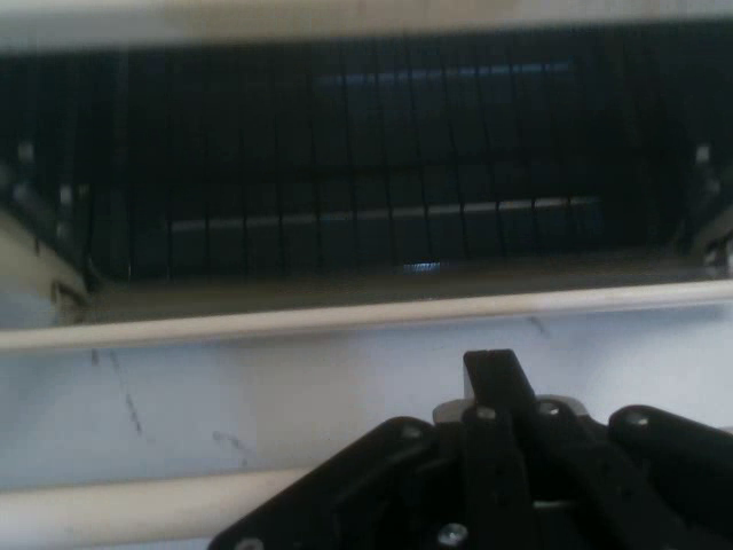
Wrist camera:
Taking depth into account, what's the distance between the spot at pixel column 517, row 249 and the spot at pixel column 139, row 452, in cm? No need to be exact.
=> It comes to 28 centimeters.
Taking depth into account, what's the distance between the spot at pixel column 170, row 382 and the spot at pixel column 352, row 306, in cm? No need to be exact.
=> It comes to 13 centimeters.
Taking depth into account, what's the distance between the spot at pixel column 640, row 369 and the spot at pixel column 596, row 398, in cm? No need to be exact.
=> It comes to 4 centimeters.
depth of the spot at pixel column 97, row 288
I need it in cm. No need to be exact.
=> The camera is 43 centimeters from the spot at pixel column 97, row 288.
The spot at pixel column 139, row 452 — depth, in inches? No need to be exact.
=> Roughly 17 inches from the viewpoint.
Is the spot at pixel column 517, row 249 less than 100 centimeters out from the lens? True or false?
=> True.
